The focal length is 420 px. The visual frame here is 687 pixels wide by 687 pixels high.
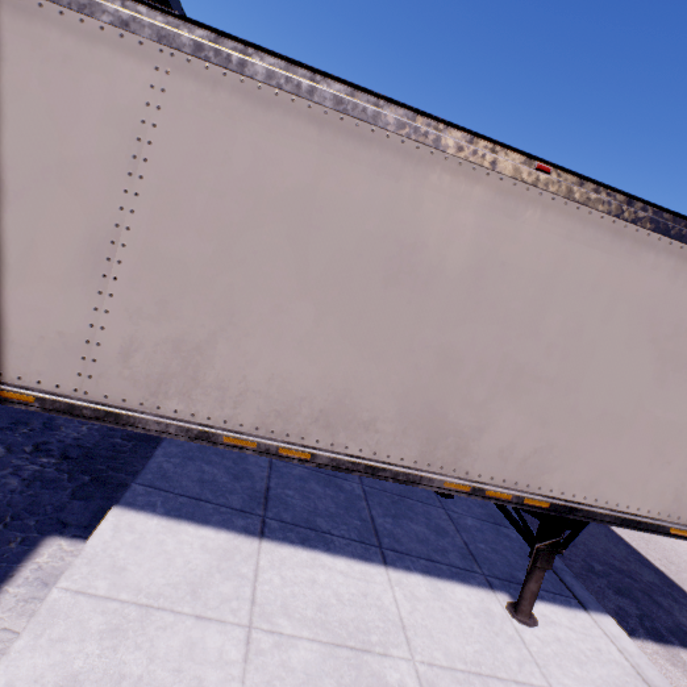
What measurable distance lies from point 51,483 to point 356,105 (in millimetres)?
4608

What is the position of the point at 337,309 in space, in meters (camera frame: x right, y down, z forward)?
(-0.04, -0.27, 3.23)

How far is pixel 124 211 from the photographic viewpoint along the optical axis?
2.94 meters

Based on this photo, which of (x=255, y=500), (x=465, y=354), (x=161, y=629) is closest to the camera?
(x=161, y=629)

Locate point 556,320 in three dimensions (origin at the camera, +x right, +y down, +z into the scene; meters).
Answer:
(1.81, -0.20, 3.46)

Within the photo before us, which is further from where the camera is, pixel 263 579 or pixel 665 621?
pixel 665 621

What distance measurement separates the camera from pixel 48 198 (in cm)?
287

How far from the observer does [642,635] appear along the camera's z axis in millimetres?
5258

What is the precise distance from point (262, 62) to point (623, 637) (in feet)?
21.0

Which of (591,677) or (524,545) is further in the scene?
(524,545)

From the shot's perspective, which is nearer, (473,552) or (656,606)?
(473,552)

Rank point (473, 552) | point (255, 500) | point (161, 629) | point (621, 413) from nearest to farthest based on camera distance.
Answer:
point (161, 629) < point (621, 413) < point (255, 500) < point (473, 552)

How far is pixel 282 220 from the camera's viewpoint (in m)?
3.06

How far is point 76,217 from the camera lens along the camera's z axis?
2.92m

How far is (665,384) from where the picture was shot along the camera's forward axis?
12.1 ft

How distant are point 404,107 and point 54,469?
4979 mm

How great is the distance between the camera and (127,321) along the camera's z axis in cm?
309

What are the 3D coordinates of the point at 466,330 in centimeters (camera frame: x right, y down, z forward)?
(102, -11, 338)

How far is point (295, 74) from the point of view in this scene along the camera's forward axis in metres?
2.90

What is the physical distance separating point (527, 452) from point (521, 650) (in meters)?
1.74

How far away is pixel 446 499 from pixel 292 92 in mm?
5622

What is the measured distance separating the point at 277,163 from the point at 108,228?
4.05ft

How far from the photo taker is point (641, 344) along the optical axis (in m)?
3.59
